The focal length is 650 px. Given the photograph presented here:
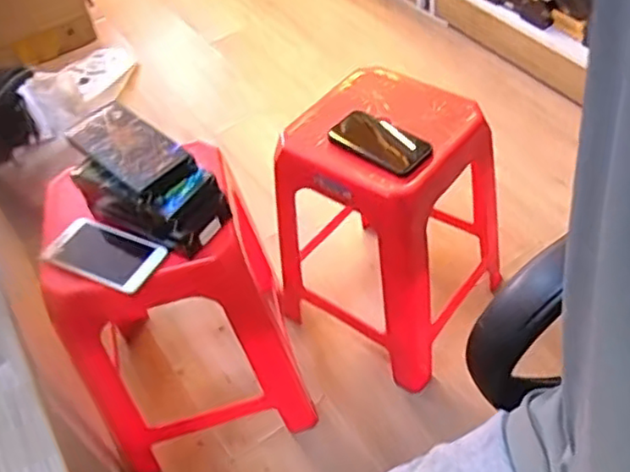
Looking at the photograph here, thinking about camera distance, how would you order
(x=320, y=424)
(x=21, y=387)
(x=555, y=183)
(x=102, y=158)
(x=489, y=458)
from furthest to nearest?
(x=555, y=183), (x=320, y=424), (x=102, y=158), (x=489, y=458), (x=21, y=387)

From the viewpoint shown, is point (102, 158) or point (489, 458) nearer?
point (489, 458)

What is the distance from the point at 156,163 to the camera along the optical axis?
0.825 meters

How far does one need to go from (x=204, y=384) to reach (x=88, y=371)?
336mm

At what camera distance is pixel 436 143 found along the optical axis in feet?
3.041

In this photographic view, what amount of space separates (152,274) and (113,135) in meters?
0.190

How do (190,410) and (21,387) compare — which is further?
(190,410)

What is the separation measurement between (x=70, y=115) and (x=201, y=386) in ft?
2.409

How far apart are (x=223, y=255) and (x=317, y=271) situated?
0.480m

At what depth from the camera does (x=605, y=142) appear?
0.908ft

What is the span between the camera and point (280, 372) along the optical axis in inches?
42.06

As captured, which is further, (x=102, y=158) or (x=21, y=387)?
(x=102, y=158)

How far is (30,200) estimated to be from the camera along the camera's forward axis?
144.0 cm

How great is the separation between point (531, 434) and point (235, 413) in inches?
25.42

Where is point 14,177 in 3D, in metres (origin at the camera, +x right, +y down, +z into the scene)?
(-0.622, -0.124, 1.433)

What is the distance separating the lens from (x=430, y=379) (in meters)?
1.139

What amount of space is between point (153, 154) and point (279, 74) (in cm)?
121.3

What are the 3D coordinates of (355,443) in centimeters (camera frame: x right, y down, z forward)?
(7.0, 35.3, 111.2)

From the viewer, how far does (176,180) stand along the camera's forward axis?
0.823m

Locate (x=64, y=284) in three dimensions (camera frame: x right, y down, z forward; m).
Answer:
(-0.308, 0.060, 0.847)

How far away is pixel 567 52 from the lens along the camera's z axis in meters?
1.535

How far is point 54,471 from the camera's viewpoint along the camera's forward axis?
35.9 centimetres

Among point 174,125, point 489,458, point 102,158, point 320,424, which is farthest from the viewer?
point 174,125
